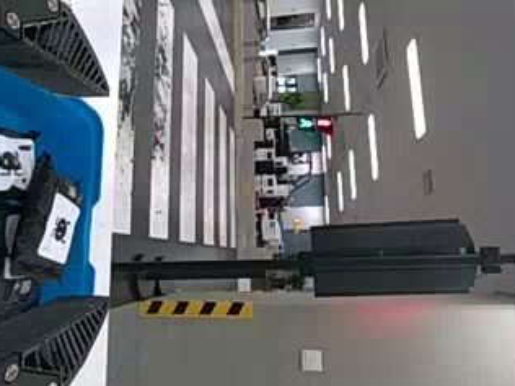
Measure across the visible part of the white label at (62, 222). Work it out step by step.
True size: about 6.6 cm
Edges: (50, 260), (69, 201)
Size in the image = sqrt((69 - 50)^2 + (260 - 201)^2) = 62 px
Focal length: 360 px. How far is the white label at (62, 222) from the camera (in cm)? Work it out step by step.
Depth = focal length * true size / size in the image = 360 * 6.6 / 62 = 38.3 cm
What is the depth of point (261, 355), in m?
2.271
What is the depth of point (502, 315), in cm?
211.4
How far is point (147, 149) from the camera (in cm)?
272.1
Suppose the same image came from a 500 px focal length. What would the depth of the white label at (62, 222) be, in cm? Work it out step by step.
Depth = focal length * true size / size in the image = 500 * 6.6 / 62 = 53.2 cm
